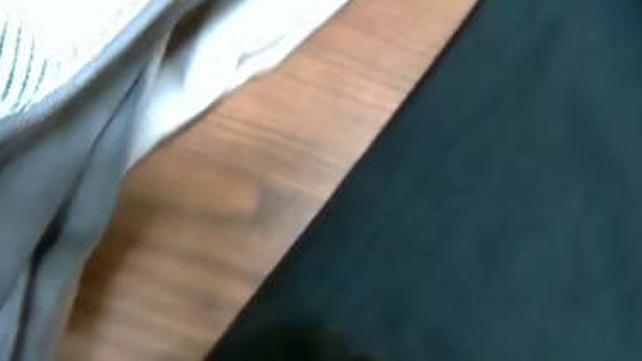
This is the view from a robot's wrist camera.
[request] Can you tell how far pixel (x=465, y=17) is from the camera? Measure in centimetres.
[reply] 18.2 centimetres
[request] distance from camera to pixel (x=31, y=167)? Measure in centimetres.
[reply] 9.8 centimetres
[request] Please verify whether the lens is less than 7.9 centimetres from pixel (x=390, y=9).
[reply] nope
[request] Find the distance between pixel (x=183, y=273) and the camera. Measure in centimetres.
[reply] 15.8 centimetres
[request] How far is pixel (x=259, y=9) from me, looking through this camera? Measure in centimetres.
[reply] 15.2 centimetres
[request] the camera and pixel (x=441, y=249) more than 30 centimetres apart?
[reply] nope
